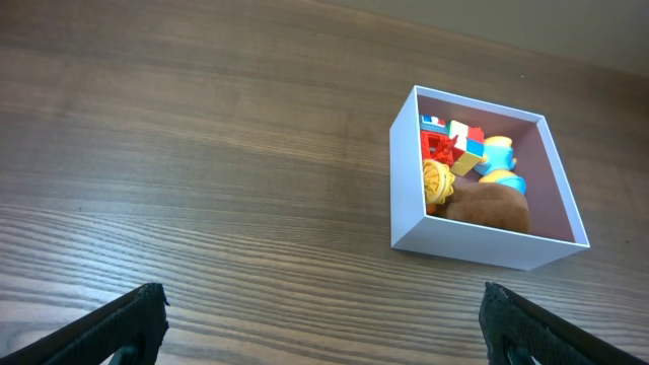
[request] Please give distance of pixel (218, 89) from pixel (102, 277).
A. 130 millimetres B. 281 millimetres C. 60 millimetres
[reply] B
[request] How much farther away does pixel (218, 89) sit than pixel (102, 277)?
A. 37 millimetres B. 306 millimetres C. 75 millimetres D. 152 millimetres
[reply] D
[request] Which has the larger distance to the camera, pixel (52, 300) or pixel (617, 293)?
A. pixel (52, 300) B. pixel (617, 293)
[reply] B
[request] How far is pixel (160, 254) from where the picture was taken?
A. 341 millimetres B. 641 millimetres C. 1206 millimetres D. 182 millimetres
[reply] A
[request] Quick one: depth of pixel (240, 214)?
A. 708 millimetres B. 382 millimetres
[reply] B
